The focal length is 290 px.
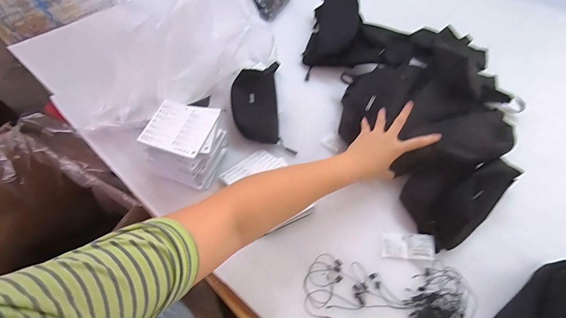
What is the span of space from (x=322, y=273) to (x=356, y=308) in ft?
0.223

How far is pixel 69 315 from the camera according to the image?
0.168 metres

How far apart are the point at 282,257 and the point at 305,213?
3.32 inches

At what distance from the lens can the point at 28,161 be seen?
777mm

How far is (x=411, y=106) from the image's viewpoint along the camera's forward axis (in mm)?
517

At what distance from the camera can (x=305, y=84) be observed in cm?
66.6

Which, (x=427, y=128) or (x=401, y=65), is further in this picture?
(x=401, y=65)

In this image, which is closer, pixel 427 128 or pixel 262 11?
pixel 427 128

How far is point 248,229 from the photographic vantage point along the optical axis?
0.304 m

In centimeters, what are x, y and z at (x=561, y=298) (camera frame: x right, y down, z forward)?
(35.5, 17.8, 37.0)

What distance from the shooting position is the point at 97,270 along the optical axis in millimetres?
190

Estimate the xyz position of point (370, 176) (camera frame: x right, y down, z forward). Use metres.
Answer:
(0.140, 0.028, 0.466)

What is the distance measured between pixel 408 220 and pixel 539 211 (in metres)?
0.429

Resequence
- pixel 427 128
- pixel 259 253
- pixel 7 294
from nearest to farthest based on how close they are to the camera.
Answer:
pixel 7 294
pixel 259 253
pixel 427 128

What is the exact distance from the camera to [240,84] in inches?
24.07

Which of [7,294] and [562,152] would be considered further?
[562,152]

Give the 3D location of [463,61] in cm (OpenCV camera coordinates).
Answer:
(32.2, -17.3, 51.7)

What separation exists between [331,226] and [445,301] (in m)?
0.194

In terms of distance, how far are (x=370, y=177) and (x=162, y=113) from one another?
360 millimetres

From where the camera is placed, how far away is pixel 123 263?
0.210 meters

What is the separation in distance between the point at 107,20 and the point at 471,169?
996 millimetres

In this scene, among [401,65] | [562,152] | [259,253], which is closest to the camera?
[259,253]

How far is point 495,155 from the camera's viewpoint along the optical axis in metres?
0.486
